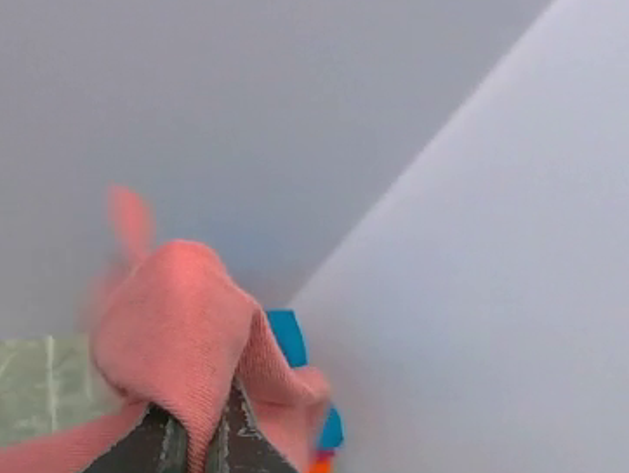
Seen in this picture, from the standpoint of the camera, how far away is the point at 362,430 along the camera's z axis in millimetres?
892

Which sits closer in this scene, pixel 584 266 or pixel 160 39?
pixel 160 39

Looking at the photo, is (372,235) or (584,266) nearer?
(584,266)

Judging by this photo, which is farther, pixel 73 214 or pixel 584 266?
pixel 584 266

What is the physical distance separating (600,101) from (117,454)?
70.7cm

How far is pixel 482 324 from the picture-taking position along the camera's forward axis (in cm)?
78.4

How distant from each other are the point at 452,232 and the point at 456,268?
0.043 metres

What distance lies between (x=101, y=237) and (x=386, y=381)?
408 mm

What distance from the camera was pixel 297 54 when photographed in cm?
61.5

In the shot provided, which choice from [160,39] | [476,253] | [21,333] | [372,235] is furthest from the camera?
[372,235]

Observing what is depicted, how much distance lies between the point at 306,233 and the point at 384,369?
199 millimetres

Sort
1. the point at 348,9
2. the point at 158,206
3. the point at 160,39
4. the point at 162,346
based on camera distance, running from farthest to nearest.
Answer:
the point at 158,206 > the point at 348,9 > the point at 160,39 > the point at 162,346

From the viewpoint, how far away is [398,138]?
2.634 ft

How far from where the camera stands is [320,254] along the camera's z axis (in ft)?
3.056

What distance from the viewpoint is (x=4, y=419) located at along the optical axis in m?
0.654

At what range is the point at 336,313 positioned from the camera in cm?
93.5

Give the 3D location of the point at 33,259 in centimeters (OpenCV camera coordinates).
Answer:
(-27.7, 2.2, 64.8)

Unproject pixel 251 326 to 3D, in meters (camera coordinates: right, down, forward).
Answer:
(-0.012, 0.017, 0.130)

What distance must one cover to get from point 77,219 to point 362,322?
1.361ft

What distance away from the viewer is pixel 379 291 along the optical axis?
88.5 cm

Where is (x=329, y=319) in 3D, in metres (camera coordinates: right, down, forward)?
(0.019, 0.115, 0.942)

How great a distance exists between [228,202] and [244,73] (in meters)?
0.172

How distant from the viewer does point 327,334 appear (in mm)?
943
